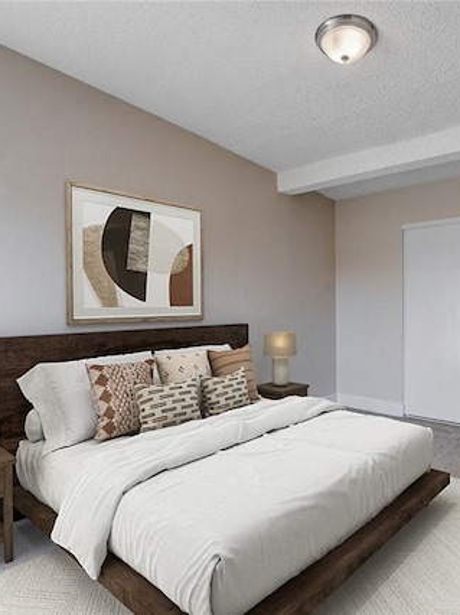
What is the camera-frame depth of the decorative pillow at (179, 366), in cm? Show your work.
Edges: (157, 368), (208, 359)
Actual size parallel to the image plane: about 35.6 cm
Size in pixels = sqrt((208 - 157)^2 + (368 - 359)^2) = 52 px
Focal length: about 440 px
Depth = focal length * actual size / size in pixels = 440 * 35.6 / 52 = 301.2 cm
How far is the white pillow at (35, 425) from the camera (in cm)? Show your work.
Edges: (30, 410), (36, 442)
Actual size parallel to the image plane: about 18.5 cm
Size in pixels = sqrt((36 - 30)^2 + (442 - 410)^2) = 33 px
Depth = focal length * actual size / size in pixels = 440 * 18.5 / 33 = 246.7 cm
